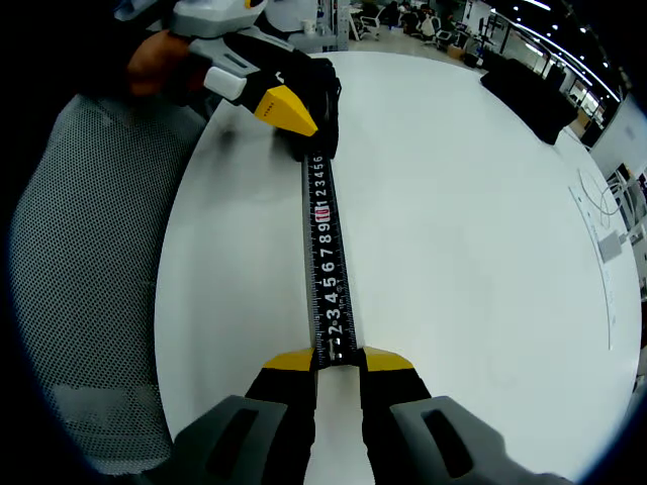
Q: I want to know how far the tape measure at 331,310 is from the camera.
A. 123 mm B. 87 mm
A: A.
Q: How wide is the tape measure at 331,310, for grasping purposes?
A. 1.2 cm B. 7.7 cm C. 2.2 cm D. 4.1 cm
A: C.
